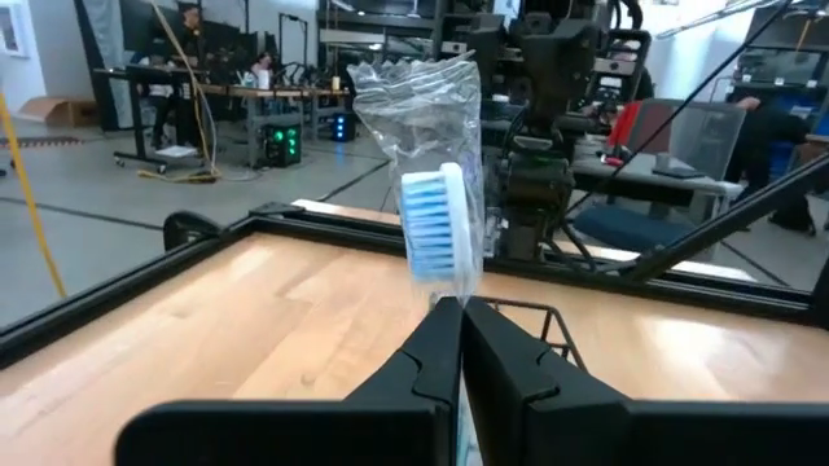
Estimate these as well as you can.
the blue-bristled toothbrush est. width ... 16 millimetres
the blue-bristled toothbrush tip-to-tip length ... 28 millimetres
sensor-to-blue-bristled toothbrush distance ... 108 millimetres
